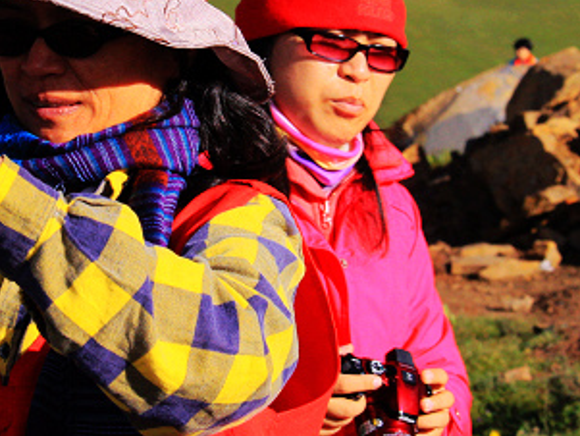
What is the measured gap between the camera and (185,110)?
184 cm

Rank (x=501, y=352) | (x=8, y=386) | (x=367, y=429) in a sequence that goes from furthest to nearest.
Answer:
(x=501, y=352)
(x=367, y=429)
(x=8, y=386)

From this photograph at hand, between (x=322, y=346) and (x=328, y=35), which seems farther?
(x=328, y=35)

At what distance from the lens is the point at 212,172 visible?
1.88 meters

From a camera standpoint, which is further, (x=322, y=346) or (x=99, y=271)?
(x=322, y=346)

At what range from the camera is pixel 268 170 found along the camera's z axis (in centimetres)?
193

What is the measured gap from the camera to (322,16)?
8.38ft

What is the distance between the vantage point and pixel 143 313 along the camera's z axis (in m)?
1.36

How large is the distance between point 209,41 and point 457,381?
1.23 m

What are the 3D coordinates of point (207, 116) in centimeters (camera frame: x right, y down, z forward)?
(-14, -17, 188)

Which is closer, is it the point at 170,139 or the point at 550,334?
the point at 170,139

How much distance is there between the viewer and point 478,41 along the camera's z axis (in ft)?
100

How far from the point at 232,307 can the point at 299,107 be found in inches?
44.7

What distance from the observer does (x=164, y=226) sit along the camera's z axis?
163 cm

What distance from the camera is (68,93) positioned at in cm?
176

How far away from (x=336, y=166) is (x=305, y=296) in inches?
32.9

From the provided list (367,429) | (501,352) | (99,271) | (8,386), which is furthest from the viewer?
(501,352)

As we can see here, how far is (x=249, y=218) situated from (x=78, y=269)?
0.37 metres

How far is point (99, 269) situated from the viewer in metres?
1.34

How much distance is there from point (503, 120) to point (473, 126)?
1.86 feet

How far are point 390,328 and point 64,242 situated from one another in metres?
1.33

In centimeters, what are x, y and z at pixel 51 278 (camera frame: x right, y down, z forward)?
(-28, 7, 133)

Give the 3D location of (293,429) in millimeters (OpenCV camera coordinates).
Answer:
(6, 317, 1753)
